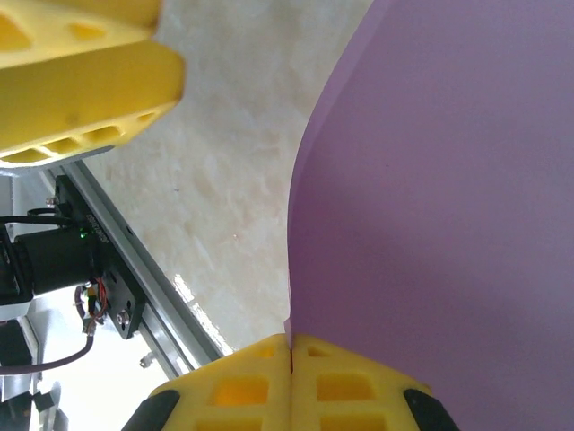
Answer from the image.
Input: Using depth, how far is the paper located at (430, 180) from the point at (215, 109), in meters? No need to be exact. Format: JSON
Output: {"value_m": 0.14}
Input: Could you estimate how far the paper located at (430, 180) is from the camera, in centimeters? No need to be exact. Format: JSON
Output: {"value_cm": 14}
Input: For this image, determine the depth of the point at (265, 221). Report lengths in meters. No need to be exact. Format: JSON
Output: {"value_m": 0.20}
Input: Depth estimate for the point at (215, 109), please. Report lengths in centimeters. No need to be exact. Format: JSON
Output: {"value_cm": 21}
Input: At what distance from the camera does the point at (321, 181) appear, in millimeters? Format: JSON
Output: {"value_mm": 171}
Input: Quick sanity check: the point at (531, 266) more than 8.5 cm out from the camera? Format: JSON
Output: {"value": true}
